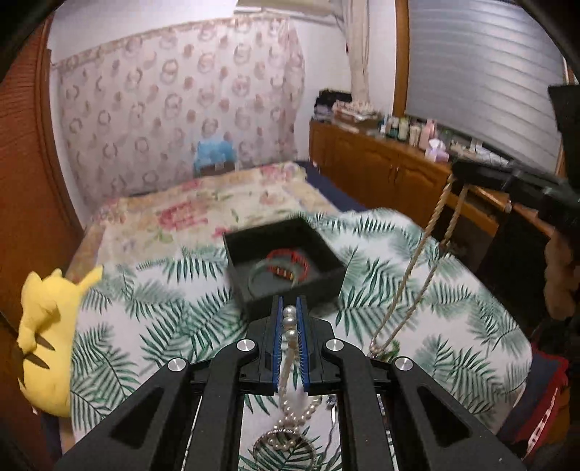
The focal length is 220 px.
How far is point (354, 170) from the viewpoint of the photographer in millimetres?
1713

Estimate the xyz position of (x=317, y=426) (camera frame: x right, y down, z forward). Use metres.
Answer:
(0.028, 0.181, 0.169)

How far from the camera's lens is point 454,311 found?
10.60 inches

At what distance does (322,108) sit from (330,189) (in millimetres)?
1206

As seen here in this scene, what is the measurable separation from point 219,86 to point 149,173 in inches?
39.09

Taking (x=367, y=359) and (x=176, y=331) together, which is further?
(x=176, y=331)

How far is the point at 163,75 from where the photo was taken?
47.68 inches

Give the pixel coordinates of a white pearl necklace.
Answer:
[290, 328]

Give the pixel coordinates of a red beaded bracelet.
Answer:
(290, 263)

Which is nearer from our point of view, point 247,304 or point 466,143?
point 247,304

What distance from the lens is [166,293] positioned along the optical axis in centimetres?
29.4

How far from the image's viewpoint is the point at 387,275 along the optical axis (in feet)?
1.09

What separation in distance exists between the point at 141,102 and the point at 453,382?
2261 millimetres

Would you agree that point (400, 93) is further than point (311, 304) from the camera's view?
Yes

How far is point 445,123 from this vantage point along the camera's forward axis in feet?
3.95

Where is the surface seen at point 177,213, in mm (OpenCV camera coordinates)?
(-572, -169, 1027)

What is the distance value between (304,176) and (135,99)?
1588 millimetres

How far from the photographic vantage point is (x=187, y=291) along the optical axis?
0.982ft

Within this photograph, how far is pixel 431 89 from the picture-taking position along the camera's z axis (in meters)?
1.17
